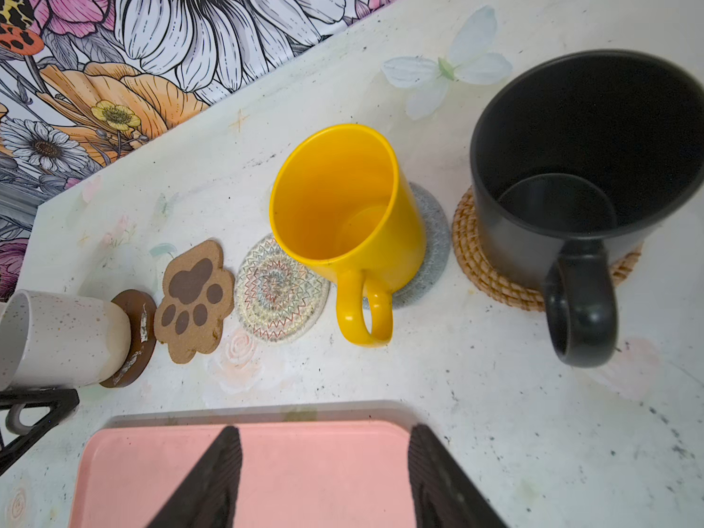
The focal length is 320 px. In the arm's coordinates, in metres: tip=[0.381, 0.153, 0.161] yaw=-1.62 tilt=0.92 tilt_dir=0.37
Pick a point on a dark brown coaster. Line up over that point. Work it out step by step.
Dark brown coaster: pixel (135, 340)
Spot straight below the gripper: (423, 407)
Gap right in the picture ≈ -0.311 m
Gap up in the picture ≈ 0.061 m
Picture right, in the arm's axes = (cos(yaw), sin(yaw)) = (cos(-1.62), sin(-1.62)) = (-0.049, -0.999)
Picture up, in the arm's axes = (-sin(yaw), cos(yaw)) = (0.999, -0.049)
Move = gap right · picture right + gap up · picture up = -0.311 · (-0.049, -0.999) + 0.061 · (0.999, -0.049) = (0.076, 0.308) m
New position = tip + move = (0.381, 0.153) + (0.076, 0.308) = (0.457, 0.461) m
Length of the move = √(0.076² + 0.308²) = 0.317 m
Lined up before the move (within 0.02 m)? 0.317 ≥ 0.02, so no
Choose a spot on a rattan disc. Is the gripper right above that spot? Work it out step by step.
Rattan disc: pixel (487, 276)
Spot straight below the gripper: (423, 407)
Gap right in the picture ≈ 0.054 m
Gap up in the picture ≈ 0.081 m
Picture right, in the arm's axes = (cos(yaw), sin(yaw)) = (cos(-1.62), sin(-1.62)) = (-0.049, -0.999)
Picture up, in the arm's axes = (-sin(yaw), cos(yaw)) = (0.999, -0.049)
Move = gap right · picture right + gap up · picture up = 0.054 · (-0.049, -0.999) + 0.081 · (0.999, -0.049) = (0.078, -0.058) m
New position = tip + move = (0.381, 0.153) + (0.078, -0.058) = (0.459, 0.095) m
Length of the move = √(0.078² + (-0.058)²) = 0.097 m
Lined up (within 0.02 m)? 0.097 ≥ 0.02, so no
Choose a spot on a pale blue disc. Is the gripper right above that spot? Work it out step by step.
Pale blue disc: pixel (433, 256)
Spot straight below the gripper: (423, 407)
Gap right in the picture ≈ 0.020 m
Gap up in the picture ≈ 0.099 m
Picture right, in the arm's axes = (cos(yaw), sin(yaw)) = (cos(-1.62), sin(-1.62)) = (-0.049, -0.999)
Picture up, in the arm's axes = (-sin(yaw), cos(yaw)) = (0.999, -0.049)
Move = gap right · picture right + gap up · picture up = 0.020 · (-0.049, -0.999) + 0.099 · (0.999, -0.049) = (0.098, -0.025) m
New position = tip + move = (0.381, 0.153) + (0.098, -0.025) = (0.479, 0.128) m
Length of the move = √(0.098² + (-0.025)²) = 0.101 m
Lined up (within 0.02 m)? 0.101 ≥ 0.02, so no
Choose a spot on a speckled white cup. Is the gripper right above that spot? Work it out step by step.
Speckled white cup: pixel (61, 340)
Spot straight below the gripper: (423, 407)
Gap right in the picture ≈ -0.304 m
Gap up in the picture ≈ 0.053 m
Picture right, in the arm's axes = (cos(yaw), sin(yaw)) = (cos(-1.62), sin(-1.62)) = (-0.049, -0.999)
Picture up, in the arm's axes = (-sin(yaw), cos(yaw)) = (0.999, -0.049)
Move = gap right · picture right + gap up · picture up = -0.304 · (-0.049, -0.999) + 0.053 · (0.999, -0.049) = (0.068, 0.301) m
New position = tip + move = (0.381, 0.153) + (0.068, 0.301) = (0.449, 0.454) m
Length of the move = √(0.068² + 0.301²) = 0.309 m
Lined up (within 0.02 m)? 0.309 ≥ 0.02, so no
